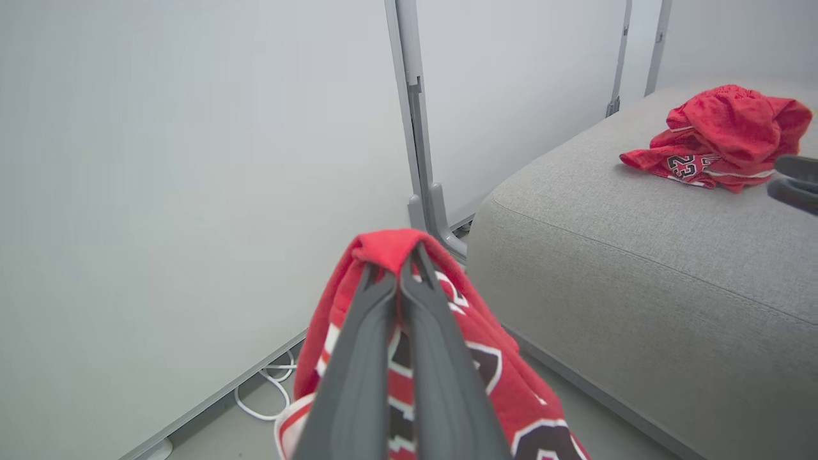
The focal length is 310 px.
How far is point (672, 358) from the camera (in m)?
0.334
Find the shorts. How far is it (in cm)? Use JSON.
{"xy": [723, 138], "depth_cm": 35.5}
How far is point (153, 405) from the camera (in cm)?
51.3
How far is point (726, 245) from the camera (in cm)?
31.8
